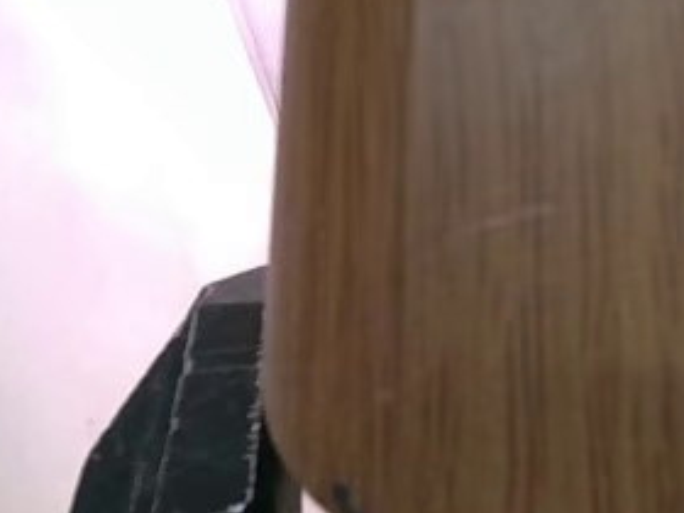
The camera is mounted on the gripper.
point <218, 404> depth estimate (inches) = 3.0
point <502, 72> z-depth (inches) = 2.4
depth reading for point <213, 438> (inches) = 2.9
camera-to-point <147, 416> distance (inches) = 3.0
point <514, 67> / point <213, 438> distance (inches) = 1.4
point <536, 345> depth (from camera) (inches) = 2.4
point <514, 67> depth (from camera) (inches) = 2.4
